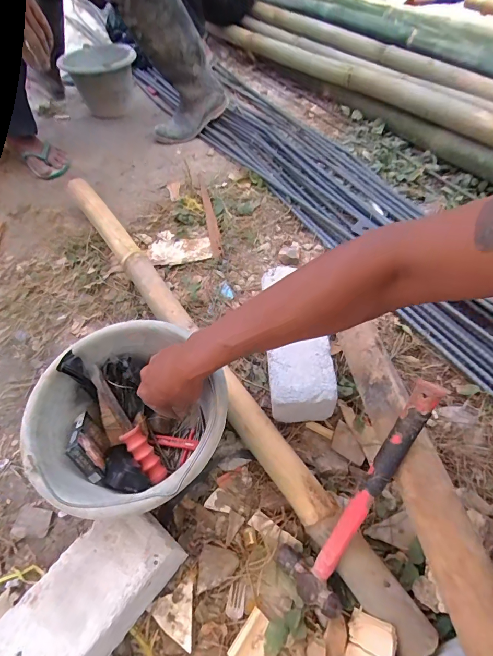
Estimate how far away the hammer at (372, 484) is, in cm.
43.4
